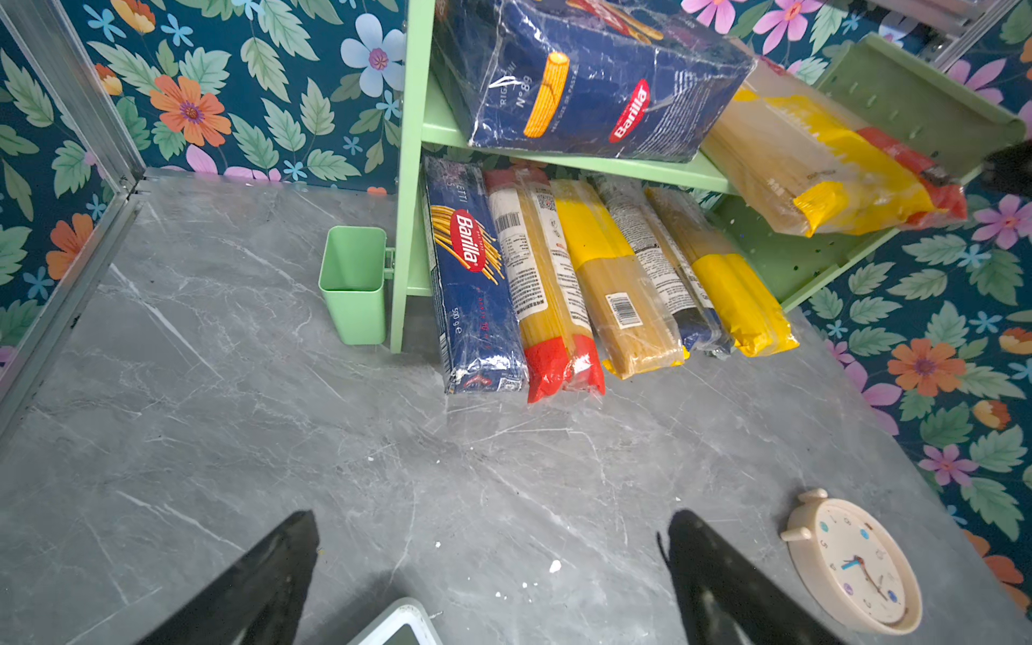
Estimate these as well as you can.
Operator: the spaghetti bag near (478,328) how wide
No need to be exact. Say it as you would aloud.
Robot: sixty-six millimetres
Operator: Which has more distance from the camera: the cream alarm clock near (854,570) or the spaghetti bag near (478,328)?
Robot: the cream alarm clock
